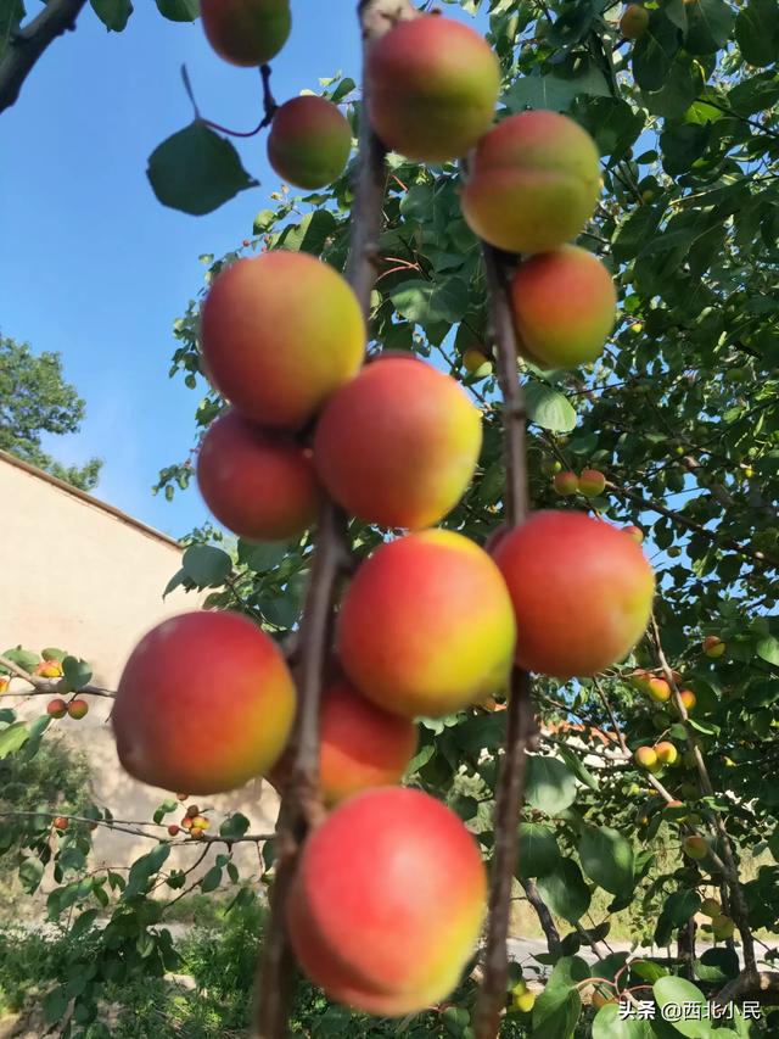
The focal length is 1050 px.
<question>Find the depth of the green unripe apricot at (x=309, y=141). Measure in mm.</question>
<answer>Depth: 397 millimeters.</answer>
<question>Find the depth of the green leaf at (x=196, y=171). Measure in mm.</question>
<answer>Depth: 387 millimeters.</answer>
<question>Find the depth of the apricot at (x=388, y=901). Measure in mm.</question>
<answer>Depth: 243 millimeters.</answer>
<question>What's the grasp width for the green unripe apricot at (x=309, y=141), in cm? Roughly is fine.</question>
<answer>Best guess: 3 centimeters.</answer>
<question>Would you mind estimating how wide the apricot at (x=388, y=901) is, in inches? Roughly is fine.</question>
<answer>About 2 inches, judging by the image.</answer>
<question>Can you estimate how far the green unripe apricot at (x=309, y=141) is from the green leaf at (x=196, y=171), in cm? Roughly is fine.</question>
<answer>Straight line: 4 centimeters.</answer>
